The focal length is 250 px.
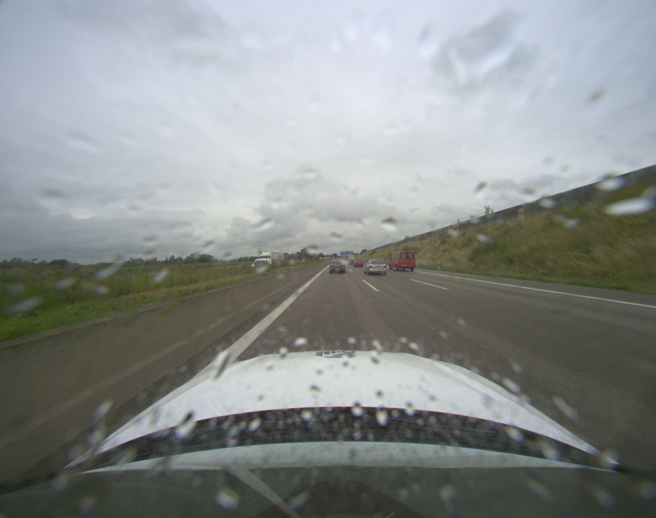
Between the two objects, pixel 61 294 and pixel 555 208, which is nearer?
pixel 61 294

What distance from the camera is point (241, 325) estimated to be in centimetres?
574

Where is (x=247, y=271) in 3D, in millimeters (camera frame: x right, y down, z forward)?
(-4406, 715, 12715)

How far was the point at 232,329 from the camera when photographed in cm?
540

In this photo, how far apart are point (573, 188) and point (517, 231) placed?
249 inches

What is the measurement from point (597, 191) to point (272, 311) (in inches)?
1286

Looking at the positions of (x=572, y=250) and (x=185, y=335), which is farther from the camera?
(x=572, y=250)

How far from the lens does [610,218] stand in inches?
756

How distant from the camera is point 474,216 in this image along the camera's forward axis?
1788 inches

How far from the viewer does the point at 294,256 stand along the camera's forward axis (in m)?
29.7

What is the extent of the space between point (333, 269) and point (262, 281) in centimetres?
1651

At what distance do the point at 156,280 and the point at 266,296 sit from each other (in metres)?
3.20

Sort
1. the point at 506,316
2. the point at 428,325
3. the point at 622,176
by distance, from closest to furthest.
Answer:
the point at 428,325, the point at 506,316, the point at 622,176

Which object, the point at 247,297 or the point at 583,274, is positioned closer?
the point at 247,297

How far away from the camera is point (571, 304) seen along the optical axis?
752 centimetres

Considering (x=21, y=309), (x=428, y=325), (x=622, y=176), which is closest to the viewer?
(x=21, y=309)

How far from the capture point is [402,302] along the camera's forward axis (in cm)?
840

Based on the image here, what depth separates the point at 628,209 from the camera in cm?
1833

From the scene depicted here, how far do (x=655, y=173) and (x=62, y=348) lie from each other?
33.4 meters

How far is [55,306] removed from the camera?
144 inches

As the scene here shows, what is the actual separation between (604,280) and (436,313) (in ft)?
41.2

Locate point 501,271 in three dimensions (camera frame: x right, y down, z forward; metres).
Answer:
(16.00, 1.26, 23.26)

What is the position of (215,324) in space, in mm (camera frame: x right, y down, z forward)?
(-2253, 1284, 4735)
